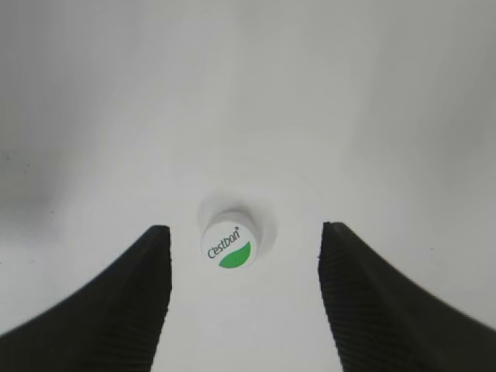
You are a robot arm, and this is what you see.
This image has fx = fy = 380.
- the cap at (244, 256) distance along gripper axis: 0.064 metres
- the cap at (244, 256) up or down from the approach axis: down
